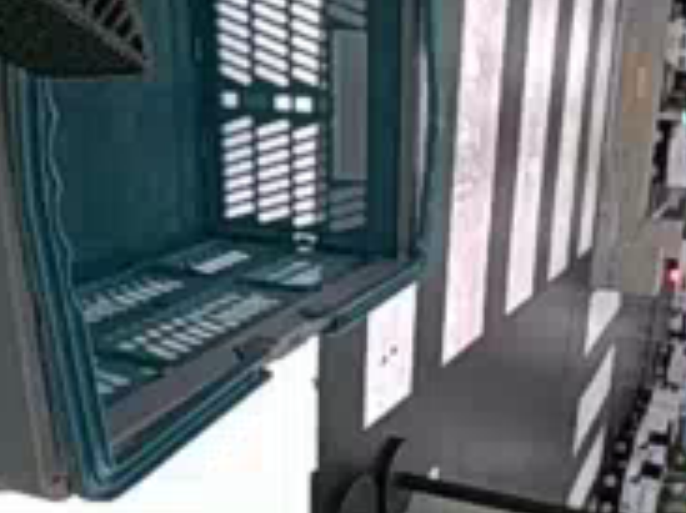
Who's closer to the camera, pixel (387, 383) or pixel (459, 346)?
Pixel (387, 383)
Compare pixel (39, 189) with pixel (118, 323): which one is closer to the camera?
Pixel (39, 189)
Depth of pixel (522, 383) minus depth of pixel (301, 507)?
Roughly 4.03 meters
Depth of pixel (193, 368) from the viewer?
Roughly 0.35 meters
